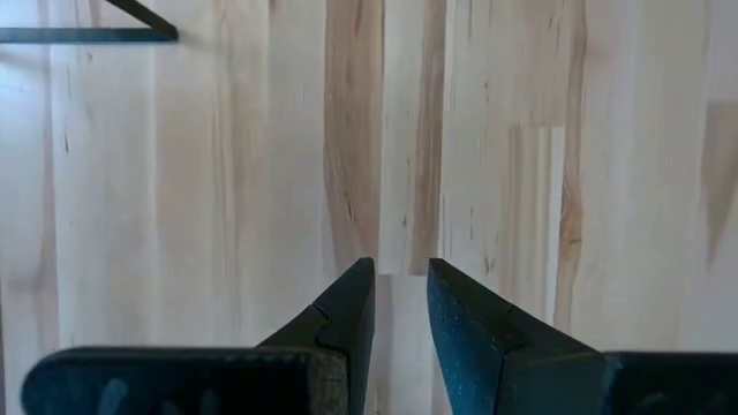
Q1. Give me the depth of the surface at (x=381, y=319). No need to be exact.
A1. 289 mm

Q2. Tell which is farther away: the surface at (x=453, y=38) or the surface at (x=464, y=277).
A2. the surface at (x=453, y=38)

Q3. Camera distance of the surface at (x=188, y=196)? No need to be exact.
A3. 294 mm

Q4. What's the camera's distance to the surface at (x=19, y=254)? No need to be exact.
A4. 308 mm

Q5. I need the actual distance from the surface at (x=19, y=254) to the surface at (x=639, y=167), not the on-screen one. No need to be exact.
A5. 493 mm

